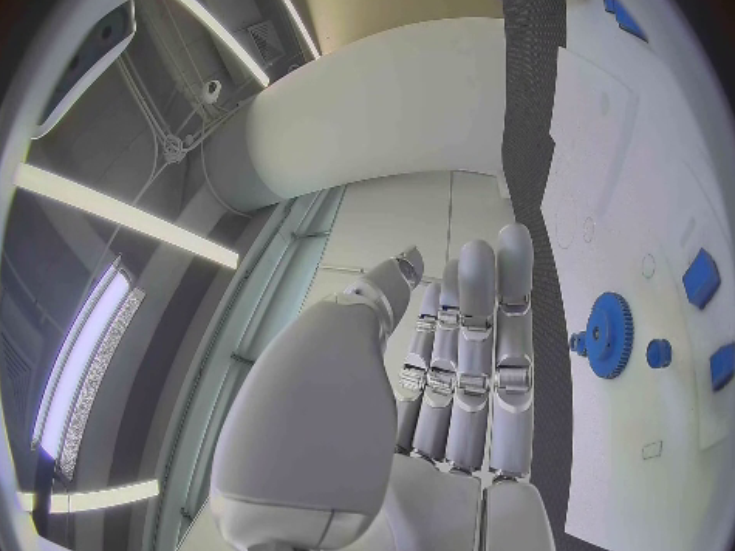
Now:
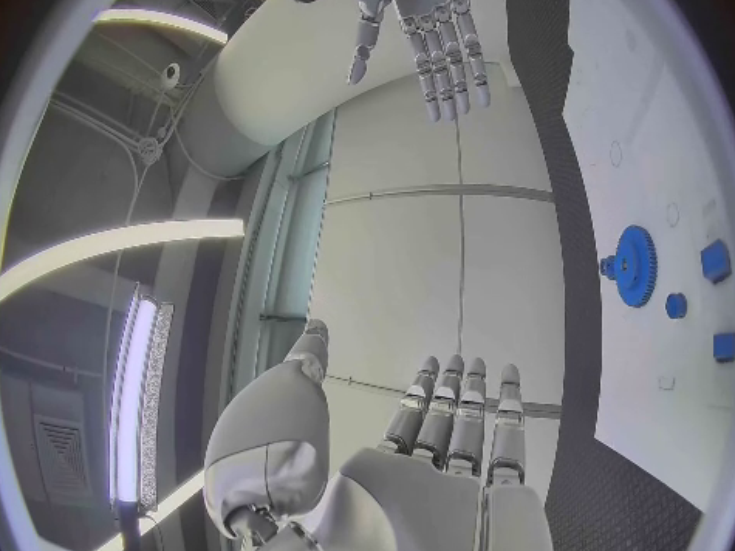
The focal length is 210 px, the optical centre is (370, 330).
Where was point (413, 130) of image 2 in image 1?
[411, 223]
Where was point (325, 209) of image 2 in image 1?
[317, 273]
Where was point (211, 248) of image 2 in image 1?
[203, 268]
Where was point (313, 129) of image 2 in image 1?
[324, 197]
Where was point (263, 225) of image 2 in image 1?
[257, 268]
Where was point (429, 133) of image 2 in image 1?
[425, 229]
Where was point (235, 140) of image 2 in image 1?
[252, 178]
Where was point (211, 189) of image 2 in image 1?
[217, 214]
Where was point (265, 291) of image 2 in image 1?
[243, 332]
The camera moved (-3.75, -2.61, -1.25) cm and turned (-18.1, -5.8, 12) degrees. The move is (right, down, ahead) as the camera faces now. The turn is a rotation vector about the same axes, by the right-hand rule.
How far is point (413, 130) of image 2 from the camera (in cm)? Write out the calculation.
In image 1: (411, 223)
Lens distortion: too large to triangulate
Estimated depth ~ 113.6 cm
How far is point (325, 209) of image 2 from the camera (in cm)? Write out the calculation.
In image 1: (317, 273)
Lens distortion: too large to triangulate
Estimated depth ~ 129.4 cm
